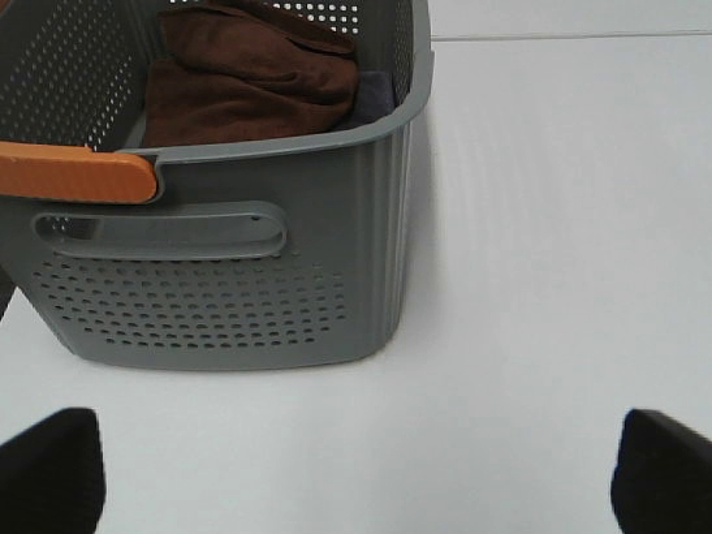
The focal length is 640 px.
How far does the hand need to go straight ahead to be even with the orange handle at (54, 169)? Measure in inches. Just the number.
5.9
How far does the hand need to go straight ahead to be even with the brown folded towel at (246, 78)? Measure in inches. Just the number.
16.2
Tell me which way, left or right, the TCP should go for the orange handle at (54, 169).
left
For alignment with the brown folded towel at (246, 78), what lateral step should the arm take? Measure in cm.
left by 8.2
